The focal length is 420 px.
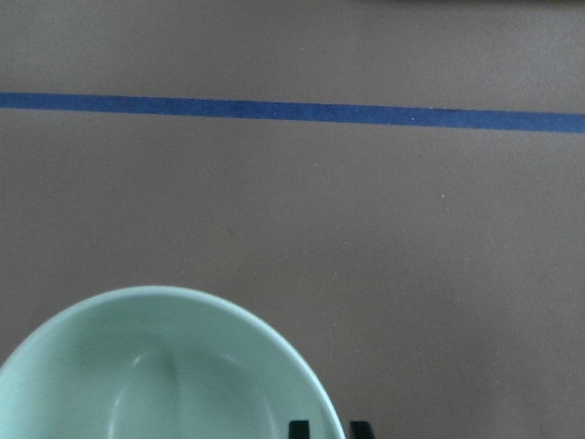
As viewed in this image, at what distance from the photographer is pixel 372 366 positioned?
0.622ft

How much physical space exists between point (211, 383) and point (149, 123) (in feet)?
0.45

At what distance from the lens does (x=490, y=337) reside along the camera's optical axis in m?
0.19

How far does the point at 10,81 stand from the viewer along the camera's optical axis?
0.25 meters

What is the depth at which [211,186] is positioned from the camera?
218 millimetres

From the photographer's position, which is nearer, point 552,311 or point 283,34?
point 552,311

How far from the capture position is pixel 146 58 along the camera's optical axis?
238 mm

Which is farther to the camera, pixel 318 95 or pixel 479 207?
pixel 318 95

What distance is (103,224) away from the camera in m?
0.22

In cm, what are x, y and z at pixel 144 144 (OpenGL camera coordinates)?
(-8.0, 4.0, -22.7)

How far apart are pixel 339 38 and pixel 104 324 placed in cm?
18.0

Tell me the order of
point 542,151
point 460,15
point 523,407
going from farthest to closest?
point 460,15
point 542,151
point 523,407

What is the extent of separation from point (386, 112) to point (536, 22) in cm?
8.9

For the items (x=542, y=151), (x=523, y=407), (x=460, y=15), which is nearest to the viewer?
(x=523, y=407)

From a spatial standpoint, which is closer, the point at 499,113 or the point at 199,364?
the point at 199,364

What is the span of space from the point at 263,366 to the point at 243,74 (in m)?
0.15

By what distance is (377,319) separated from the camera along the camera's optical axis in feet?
0.64

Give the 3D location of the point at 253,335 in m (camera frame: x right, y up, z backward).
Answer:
(-0.017, -0.048, -0.175)

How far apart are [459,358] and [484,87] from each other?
131 mm

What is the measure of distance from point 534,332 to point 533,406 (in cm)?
3.1

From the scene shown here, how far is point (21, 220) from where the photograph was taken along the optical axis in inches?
8.94

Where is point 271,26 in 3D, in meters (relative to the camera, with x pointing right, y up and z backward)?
(-0.012, 0.105, -0.233)

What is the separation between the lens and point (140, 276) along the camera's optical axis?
21.2 cm
